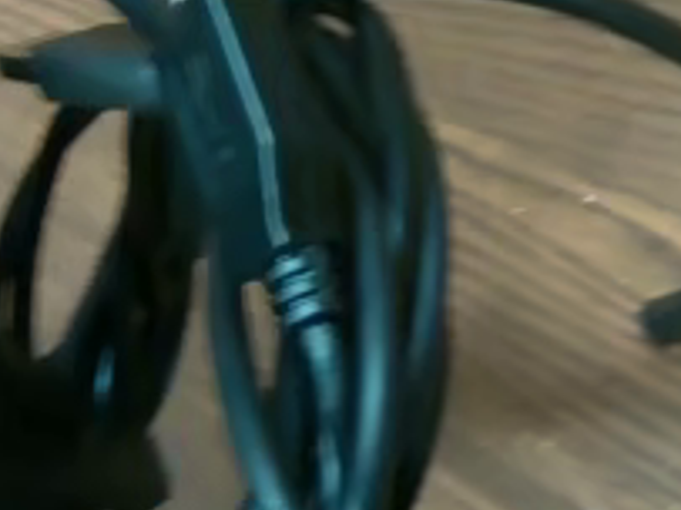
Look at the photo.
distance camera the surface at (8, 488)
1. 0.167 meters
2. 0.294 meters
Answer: 1
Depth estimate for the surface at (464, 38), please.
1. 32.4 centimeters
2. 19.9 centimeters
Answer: 1
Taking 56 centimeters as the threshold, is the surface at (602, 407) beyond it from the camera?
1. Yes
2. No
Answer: 2
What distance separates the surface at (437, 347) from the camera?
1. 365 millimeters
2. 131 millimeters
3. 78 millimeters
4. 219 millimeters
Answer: 2
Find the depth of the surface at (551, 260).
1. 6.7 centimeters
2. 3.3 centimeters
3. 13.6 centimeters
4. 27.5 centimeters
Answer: 4
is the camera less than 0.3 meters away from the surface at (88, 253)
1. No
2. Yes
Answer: 1
